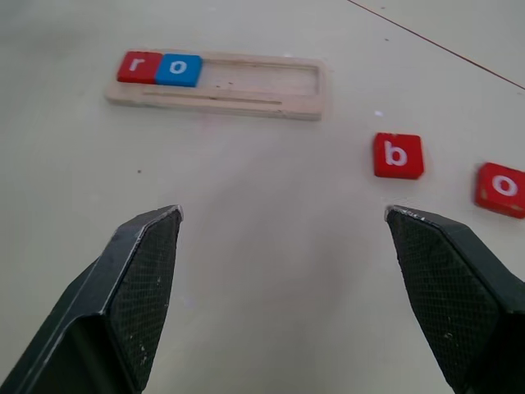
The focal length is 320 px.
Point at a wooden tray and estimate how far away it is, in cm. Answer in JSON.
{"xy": [268, 86], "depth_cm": 26.0}
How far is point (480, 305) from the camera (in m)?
0.060
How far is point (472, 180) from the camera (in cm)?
21.0
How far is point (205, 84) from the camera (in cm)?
26.0
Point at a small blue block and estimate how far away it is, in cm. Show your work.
Position in the image: (179, 70)
Endpoints: (158, 68), (200, 71)
Size in pixels = sqrt((200 - 158)^2 + (71 - 68)^2) = 42 px
Actual size: about 3.4 cm
Depth = focal length * actual size / size in pixels = 320 * 3.4 / 42 = 25.9 cm
